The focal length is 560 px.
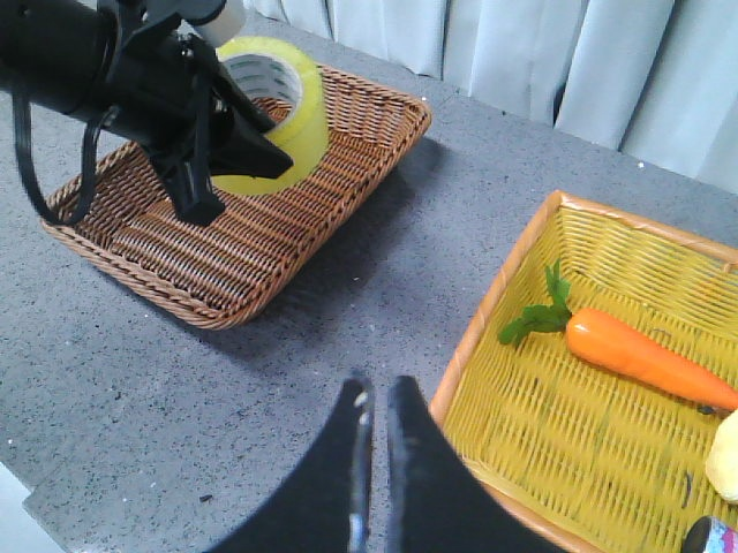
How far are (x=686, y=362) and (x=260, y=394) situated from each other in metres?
0.332

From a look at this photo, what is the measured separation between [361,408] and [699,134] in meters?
0.618

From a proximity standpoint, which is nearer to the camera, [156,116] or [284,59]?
[156,116]

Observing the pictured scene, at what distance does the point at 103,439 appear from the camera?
0.437 metres

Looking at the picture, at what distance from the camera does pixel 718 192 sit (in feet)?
1.983

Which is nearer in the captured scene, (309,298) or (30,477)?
(30,477)

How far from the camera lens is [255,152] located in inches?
13.89

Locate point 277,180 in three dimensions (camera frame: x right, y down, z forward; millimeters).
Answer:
(-68, -60, 402)

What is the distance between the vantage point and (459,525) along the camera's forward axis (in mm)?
65

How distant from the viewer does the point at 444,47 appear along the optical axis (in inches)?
28.07

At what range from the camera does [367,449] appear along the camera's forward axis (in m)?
0.086

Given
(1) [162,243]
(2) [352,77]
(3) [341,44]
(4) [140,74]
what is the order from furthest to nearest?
(3) [341,44] > (2) [352,77] > (1) [162,243] > (4) [140,74]

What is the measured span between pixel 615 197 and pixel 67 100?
52.0 centimetres

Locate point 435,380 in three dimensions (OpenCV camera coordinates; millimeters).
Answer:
(51, 96, 464)

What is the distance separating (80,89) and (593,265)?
0.426 meters

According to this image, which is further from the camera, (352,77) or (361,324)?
(352,77)

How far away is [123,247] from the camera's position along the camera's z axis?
0.547 m

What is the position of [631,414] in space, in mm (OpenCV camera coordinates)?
(197, 114, 435)

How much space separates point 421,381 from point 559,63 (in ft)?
1.241

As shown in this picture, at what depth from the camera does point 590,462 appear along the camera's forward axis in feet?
1.348

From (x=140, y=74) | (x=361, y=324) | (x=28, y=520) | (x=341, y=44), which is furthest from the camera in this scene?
(x=341, y=44)

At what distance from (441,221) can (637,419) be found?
0.845ft

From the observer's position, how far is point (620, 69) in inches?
22.92
